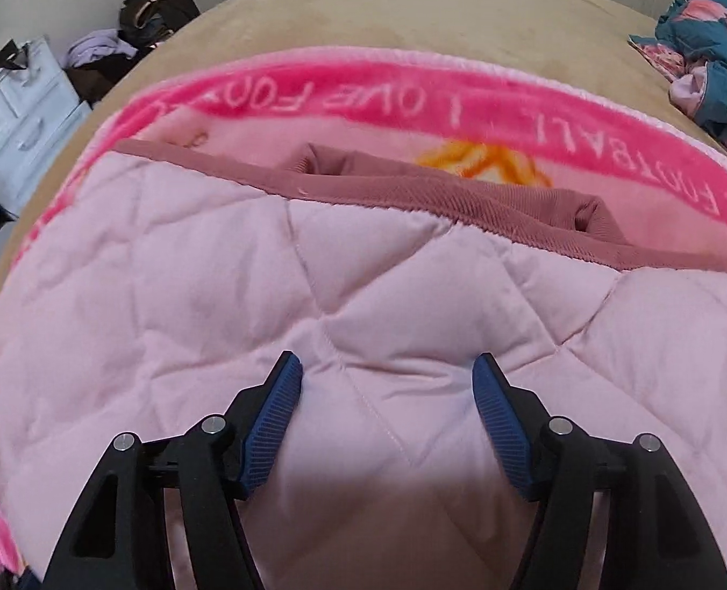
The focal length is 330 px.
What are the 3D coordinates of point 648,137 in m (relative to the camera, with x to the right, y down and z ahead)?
(0.284, -0.155, 0.209)

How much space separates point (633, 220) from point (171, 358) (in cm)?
28.7

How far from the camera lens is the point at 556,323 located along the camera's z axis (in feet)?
0.343

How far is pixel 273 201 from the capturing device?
134 millimetres

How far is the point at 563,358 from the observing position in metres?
0.101

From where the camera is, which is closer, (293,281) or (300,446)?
(300,446)

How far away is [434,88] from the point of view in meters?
0.252

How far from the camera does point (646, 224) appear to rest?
17.1 cm

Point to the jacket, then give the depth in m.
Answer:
(228, 274), 0.119 m

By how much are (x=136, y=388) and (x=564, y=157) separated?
0.303 metres

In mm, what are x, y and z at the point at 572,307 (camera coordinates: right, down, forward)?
(77, 5, 105)

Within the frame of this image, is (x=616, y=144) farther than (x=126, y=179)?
Yes

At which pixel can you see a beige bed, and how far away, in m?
(417, 11), 0.418 m

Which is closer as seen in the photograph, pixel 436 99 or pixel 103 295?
pixel 103 295

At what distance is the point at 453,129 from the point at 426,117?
0.026m

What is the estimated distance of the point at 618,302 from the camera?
10.4cm

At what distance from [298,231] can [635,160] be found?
287 mm

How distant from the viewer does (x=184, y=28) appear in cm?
61.7

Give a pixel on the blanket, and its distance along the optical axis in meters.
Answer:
(368, 102), 0.252 meters

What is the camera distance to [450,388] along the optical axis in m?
0.102
